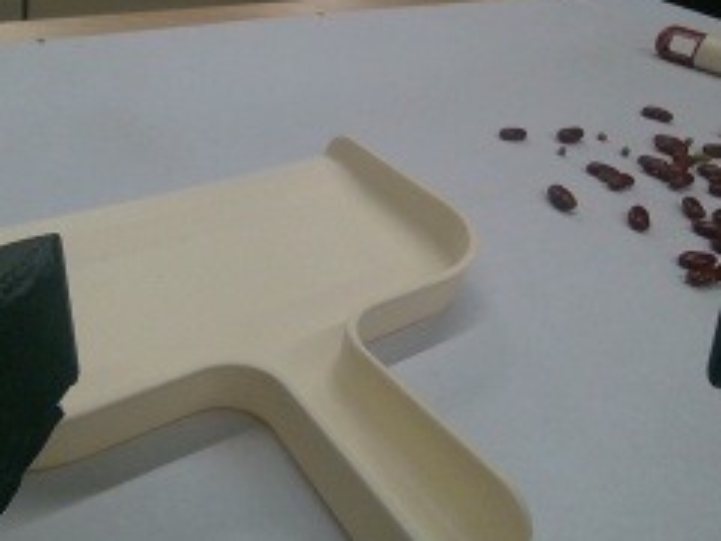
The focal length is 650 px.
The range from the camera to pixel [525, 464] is 16.9 cm.
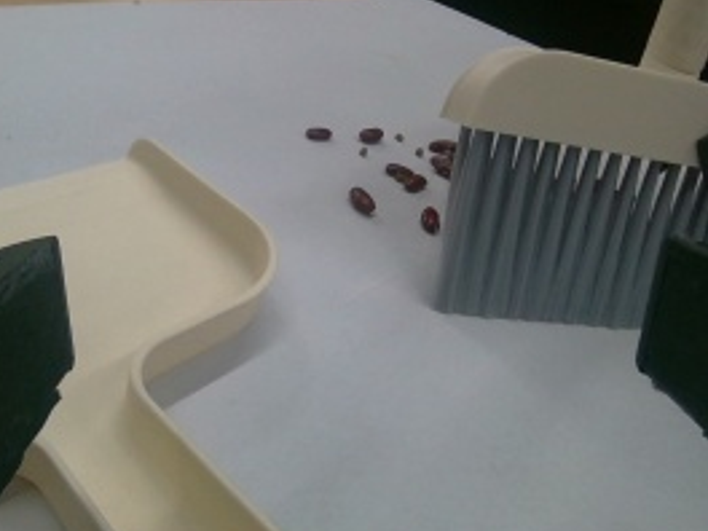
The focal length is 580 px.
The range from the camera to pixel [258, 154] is 27.8 cm.
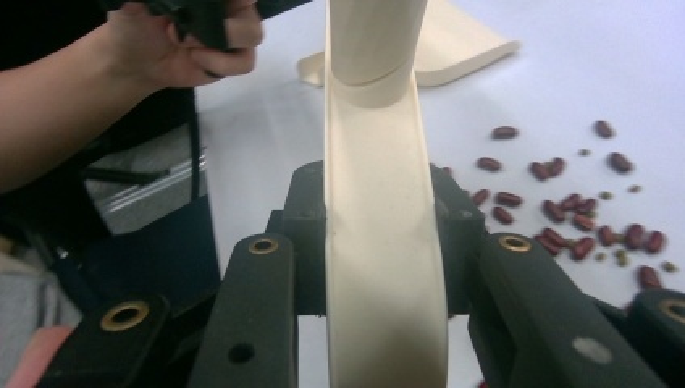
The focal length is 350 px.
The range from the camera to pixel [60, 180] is 38.3 cm.
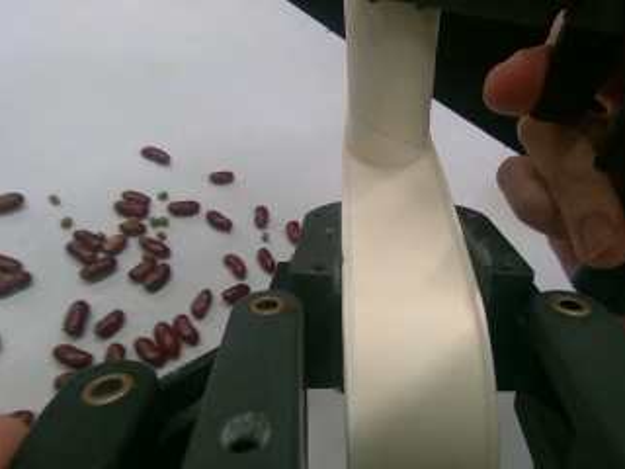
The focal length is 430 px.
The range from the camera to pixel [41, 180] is 23.4 cm.
